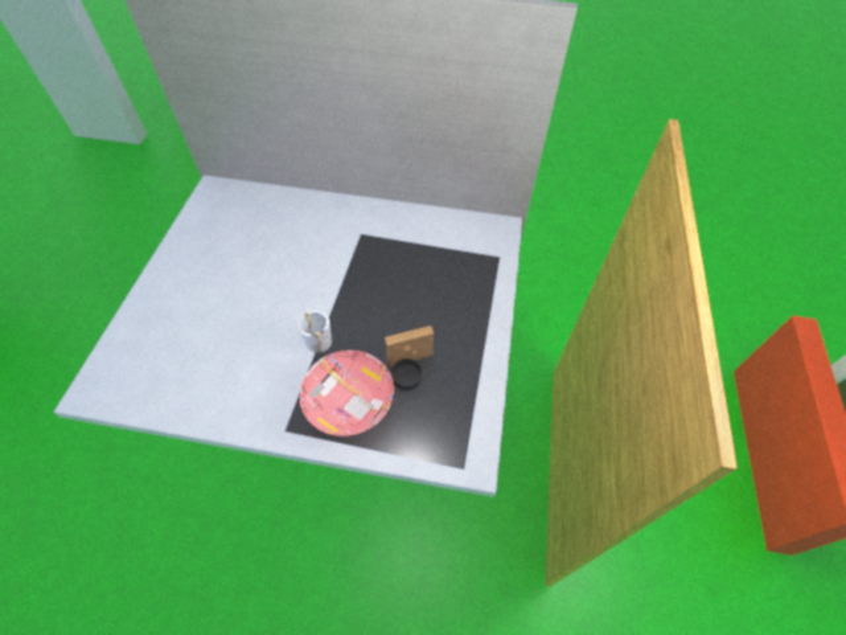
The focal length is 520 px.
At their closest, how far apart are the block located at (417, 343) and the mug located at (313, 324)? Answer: about 0.138 m
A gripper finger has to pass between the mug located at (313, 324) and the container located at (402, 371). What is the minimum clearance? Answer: about 0.167 m
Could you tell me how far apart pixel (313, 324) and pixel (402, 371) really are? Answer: about 0.241 m
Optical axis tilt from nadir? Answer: about 35 degrees
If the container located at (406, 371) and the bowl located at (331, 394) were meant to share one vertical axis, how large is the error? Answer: about 0.141 m
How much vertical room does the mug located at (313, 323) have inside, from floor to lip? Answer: about 0.078 m
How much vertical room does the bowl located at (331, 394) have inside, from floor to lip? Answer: about 0.052 m
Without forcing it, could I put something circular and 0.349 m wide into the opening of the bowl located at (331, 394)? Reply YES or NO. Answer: NO
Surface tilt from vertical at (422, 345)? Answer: about 0 degrees
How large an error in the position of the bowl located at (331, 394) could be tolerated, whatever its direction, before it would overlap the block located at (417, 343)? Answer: about 0.026 m
